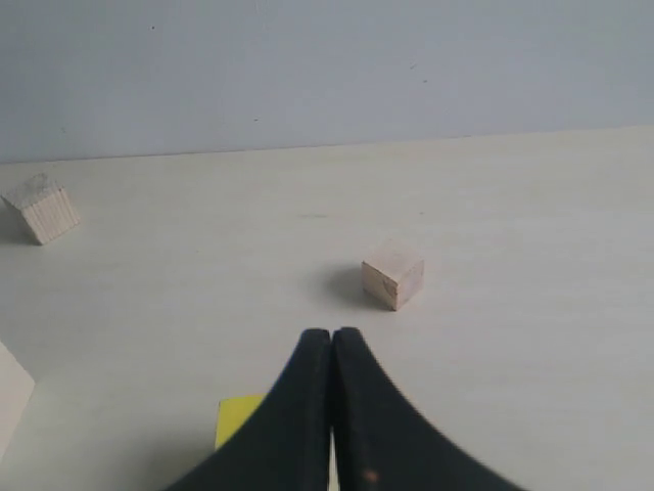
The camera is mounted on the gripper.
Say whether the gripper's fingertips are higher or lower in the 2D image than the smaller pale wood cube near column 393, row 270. Lower.
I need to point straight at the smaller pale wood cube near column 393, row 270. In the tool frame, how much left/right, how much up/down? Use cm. Right: 6 cm; down: 11 cm.
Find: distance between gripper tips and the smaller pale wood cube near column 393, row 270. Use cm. Approx. 32 cm.
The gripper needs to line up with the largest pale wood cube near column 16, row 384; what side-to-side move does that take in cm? Left: 24 cm.
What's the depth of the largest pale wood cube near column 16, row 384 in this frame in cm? Approx. 40 cm.
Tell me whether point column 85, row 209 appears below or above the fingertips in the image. Above.
